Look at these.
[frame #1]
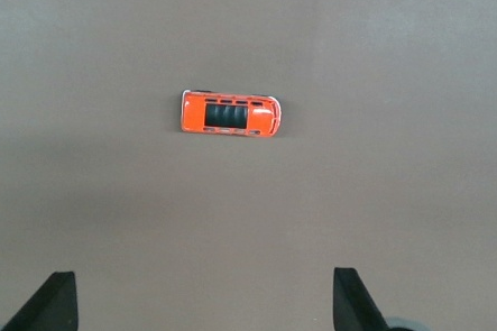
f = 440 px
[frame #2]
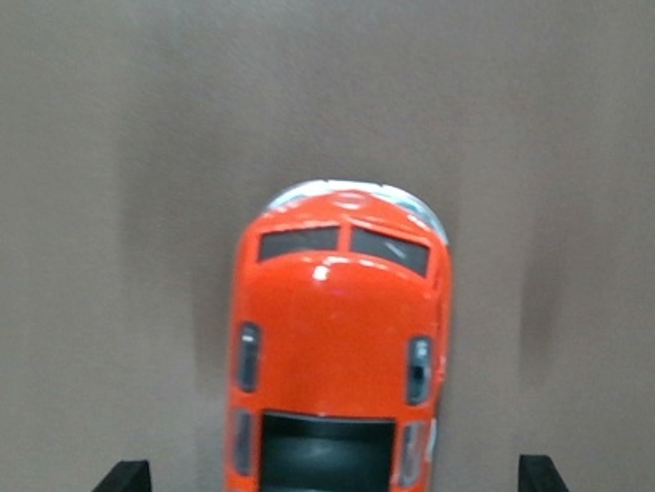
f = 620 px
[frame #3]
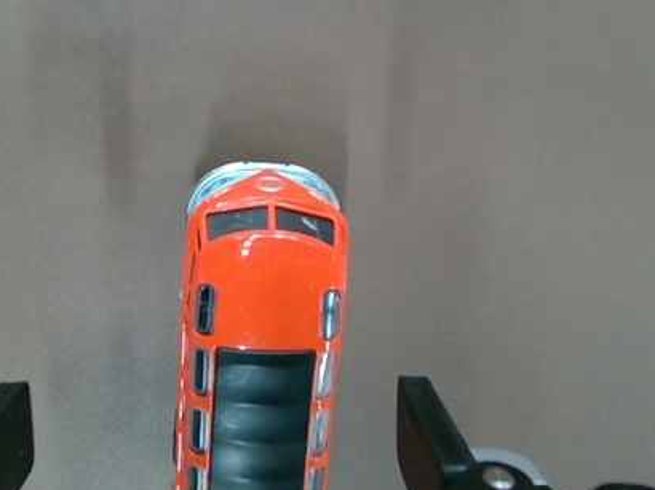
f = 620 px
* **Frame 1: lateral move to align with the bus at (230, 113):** right: 0.4 cm
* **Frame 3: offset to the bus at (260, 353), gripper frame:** right: 1.1 cm, up: 1.2 cm, back: 0.1 cm
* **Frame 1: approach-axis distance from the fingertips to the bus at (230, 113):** 35.1 cm
